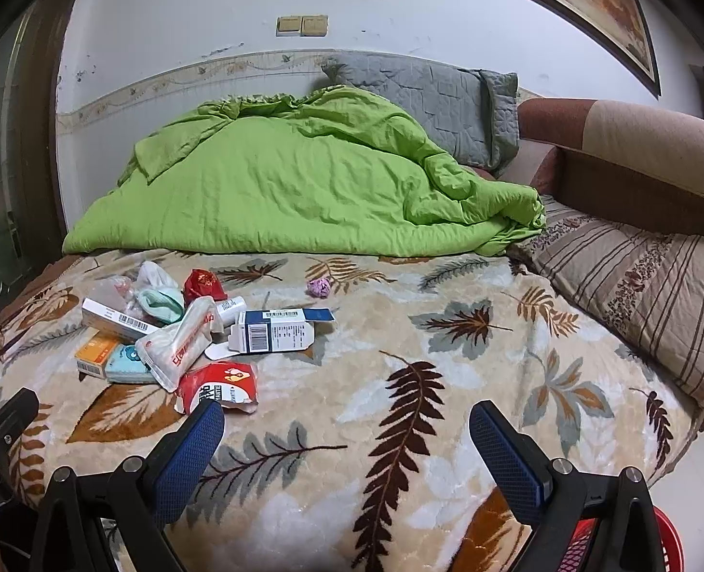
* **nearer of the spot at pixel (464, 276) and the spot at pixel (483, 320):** The spot at pixel (483, 320)
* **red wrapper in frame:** YES
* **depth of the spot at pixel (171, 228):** 22 inches
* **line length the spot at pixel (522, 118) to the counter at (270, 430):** Not in this picture
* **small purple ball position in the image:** (318, 288)
